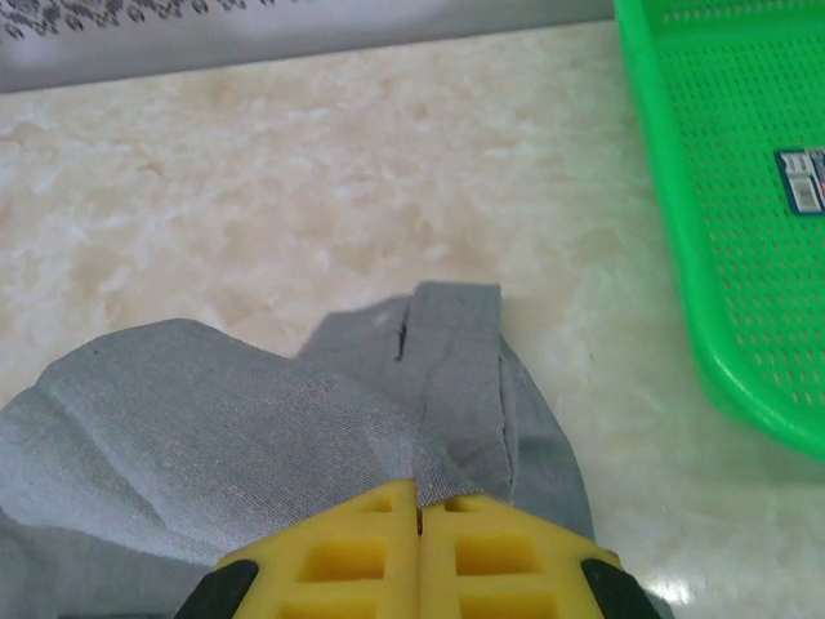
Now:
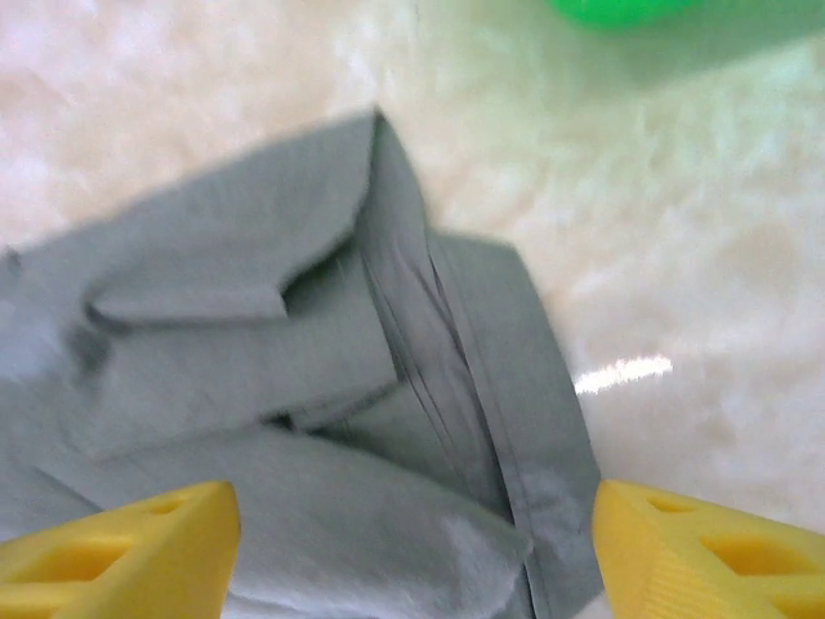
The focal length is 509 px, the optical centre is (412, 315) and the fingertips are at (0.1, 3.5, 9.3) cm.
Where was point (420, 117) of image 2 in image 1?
[584, 445]
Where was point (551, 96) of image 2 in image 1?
[695, 465]
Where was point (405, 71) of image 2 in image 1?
[574, 406]
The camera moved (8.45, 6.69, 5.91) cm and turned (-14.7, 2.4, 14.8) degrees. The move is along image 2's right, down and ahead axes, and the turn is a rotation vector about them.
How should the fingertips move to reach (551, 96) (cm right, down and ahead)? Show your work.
Match in image 1: (695, 465)
Lens distortion: small
Corrected for the turn = (695, 465) rotated by (14.7, -2.4, -14.8) degrees = (673, 260)
Parallax in y = 260 - 96 = 164 px
Pixels from centre = 260 - 315 = -55 px
Depth = (focal length × move down - pixels from centre × move ahead) / parallax = (509 × 6.69 - (-55) × 5.91) / 164 = (3405.21 - (-325.05)) / 164 = 3730.26 / 164 = 22.7 cm
Right of the camera = (x - centre x) × depth / focal length = (551 - 412) × 22.7 / 509 = 6.2 cm
Down from the camera = (y - centre y) × depth / focal length = (96 - 315) × 22.7 / 509 = -9.8 cm
Offset = (right, down, depth) - fingertips = (6.2, -9.8, 22.7) - (0.1, 3.5, 9.3) = (6.1, -13.3, 13.4) cm
Between the fingers? no
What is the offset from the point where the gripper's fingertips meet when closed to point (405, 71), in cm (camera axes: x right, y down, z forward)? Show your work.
Match in image 1: (574, 406)
Lens distortion: small
Corrected for the turn = (574, 406) rotated by (14.7, -2.4, -14.8) degrees = (551, 235)
Parallax in y = 235 - 71 = 164 px
Pixels from centre = 235 - 315 = -80 px
Depth = (focal length × move down - pixels from centre × move ahead) / parallax = (509 × 6.69 - (-80) × 5.91) / 164 = (3405.21 - (-472.8)) / 164 = 3878.01 / 164 = 23.6 cm
Right of the camera = (x - centre x) × depth / focal length = (405 - 412) × 23.6 / 509 = -0.3 cm
Down from the camera = (y - centre y) × depth / focal length = (71 - 315) × 23.6 / 509 = -11.3 cm
Offset = (right, down, depth) - fingertips = (-0.3, -11.3, 23.6) - (0.1, 3.5, 9.3) = (-0.4, -14.8, 14.3) cm
Between the fingers? no
